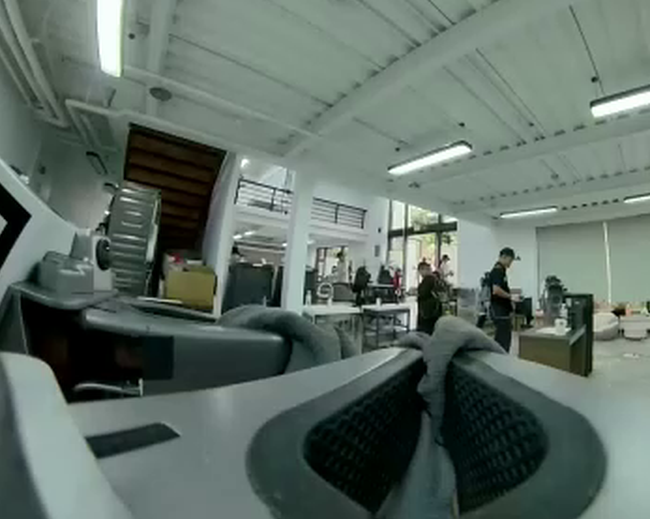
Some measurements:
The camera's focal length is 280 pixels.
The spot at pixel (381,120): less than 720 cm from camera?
Yes
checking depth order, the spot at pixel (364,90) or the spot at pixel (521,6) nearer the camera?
spot at pixel (521,6)
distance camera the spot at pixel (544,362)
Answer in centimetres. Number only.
191
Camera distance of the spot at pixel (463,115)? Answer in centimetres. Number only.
241
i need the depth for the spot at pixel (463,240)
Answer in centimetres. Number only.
434
